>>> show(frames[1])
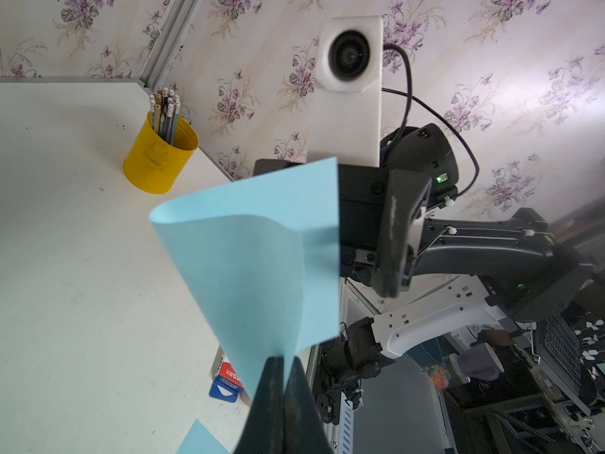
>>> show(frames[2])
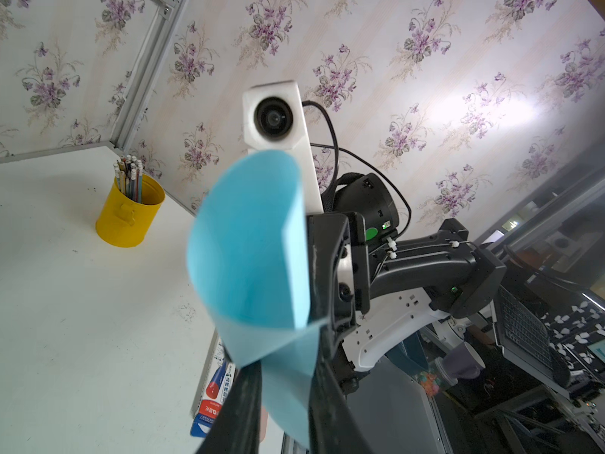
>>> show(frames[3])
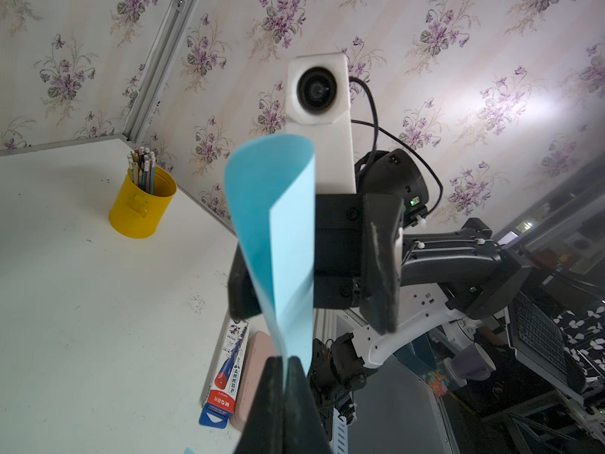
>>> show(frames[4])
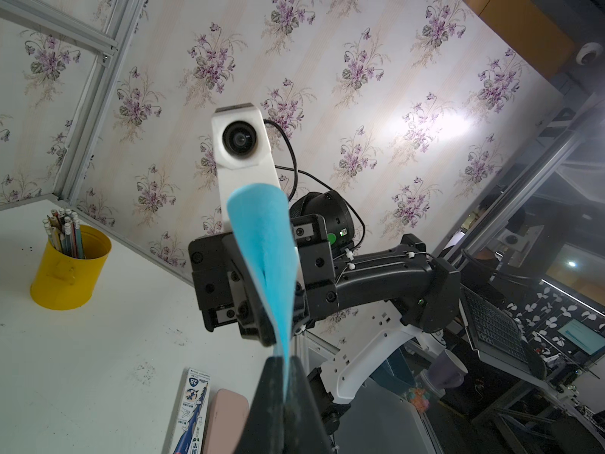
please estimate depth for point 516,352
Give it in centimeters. About 78.4 centimeters
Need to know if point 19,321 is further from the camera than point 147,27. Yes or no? No
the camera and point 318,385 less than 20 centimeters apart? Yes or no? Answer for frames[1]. No
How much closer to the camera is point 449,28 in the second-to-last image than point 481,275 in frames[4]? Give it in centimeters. 12.3 centimeters
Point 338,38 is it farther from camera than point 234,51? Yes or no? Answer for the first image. No
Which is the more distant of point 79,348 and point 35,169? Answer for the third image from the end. Point 35,169
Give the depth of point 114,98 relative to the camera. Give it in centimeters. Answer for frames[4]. About 64.4 centimeters
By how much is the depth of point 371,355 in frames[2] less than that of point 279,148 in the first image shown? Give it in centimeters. 24.1 centimeters
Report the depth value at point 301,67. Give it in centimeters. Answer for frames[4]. About 67.0 centimeters
